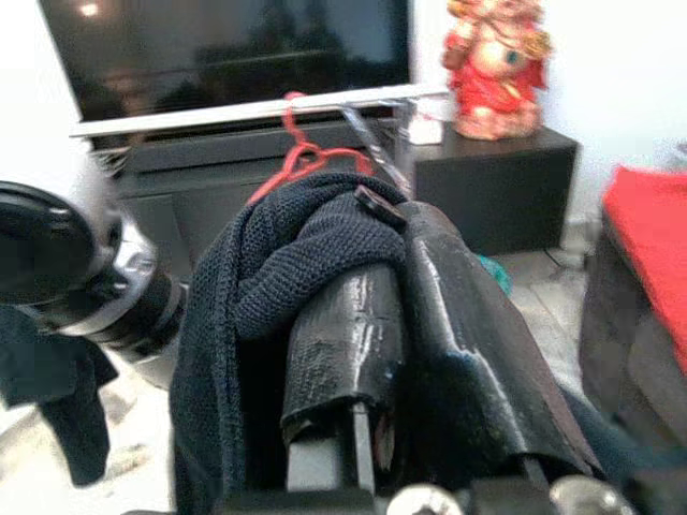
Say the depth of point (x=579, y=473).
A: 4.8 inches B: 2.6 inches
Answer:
B
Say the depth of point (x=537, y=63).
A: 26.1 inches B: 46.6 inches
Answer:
B
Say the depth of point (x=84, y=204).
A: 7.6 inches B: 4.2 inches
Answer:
A
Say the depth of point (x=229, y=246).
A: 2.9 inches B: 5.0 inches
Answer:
A
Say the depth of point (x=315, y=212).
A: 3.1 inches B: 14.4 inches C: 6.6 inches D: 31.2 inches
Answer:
A
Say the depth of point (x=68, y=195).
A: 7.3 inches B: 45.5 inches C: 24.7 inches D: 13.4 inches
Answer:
A
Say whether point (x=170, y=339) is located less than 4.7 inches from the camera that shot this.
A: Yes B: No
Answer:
B
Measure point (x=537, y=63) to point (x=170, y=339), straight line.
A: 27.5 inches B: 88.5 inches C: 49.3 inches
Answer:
C
